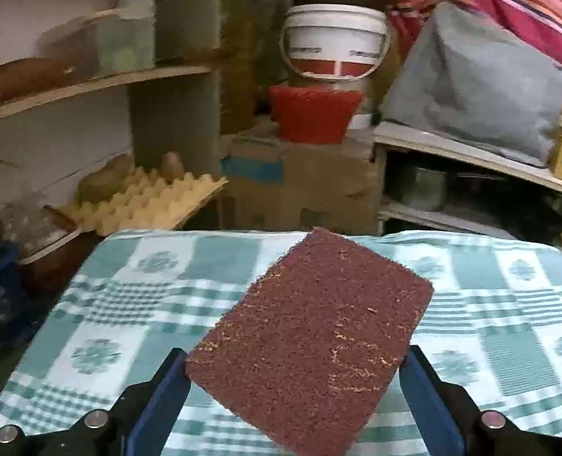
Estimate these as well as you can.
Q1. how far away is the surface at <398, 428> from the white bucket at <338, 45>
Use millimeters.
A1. Roughly 882mm.

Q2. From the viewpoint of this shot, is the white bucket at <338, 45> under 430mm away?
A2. No.

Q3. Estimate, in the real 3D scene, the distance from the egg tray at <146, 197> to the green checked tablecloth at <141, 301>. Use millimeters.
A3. Roughly 395mm.

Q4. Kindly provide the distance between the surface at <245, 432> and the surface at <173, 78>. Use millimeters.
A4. Roughly 728mm.

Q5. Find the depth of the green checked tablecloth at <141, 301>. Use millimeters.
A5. Roughly 318mm.

